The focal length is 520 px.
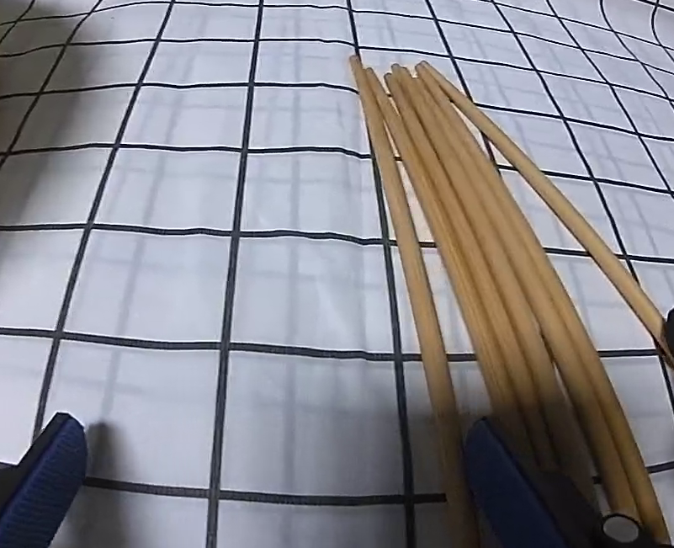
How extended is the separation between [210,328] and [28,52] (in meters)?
0.19

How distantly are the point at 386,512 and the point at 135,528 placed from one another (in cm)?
5.9

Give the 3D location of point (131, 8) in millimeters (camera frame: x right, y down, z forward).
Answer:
(-105, -142, 231)

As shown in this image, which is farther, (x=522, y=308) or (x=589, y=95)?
(x=589, y=95)

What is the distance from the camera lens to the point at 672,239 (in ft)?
0.59

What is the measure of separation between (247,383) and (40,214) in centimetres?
9.2

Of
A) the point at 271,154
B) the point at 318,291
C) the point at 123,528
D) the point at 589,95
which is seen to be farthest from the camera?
the point at 589,95

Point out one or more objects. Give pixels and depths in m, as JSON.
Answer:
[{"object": "checked cloth", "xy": [191, 136], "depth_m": 0.178}]

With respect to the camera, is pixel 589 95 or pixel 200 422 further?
pixel 589 95

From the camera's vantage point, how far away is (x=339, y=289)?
14.7cm

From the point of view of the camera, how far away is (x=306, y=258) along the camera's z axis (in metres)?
0.15

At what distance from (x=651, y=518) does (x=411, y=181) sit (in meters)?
0.13

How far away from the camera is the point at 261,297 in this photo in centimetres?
14.2

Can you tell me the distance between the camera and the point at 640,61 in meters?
0.27

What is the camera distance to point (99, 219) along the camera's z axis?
5.93 inches

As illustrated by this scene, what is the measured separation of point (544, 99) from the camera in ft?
0.73

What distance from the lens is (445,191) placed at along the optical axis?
6.76 inches

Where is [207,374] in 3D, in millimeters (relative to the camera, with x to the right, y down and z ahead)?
(-33, 26, 127)
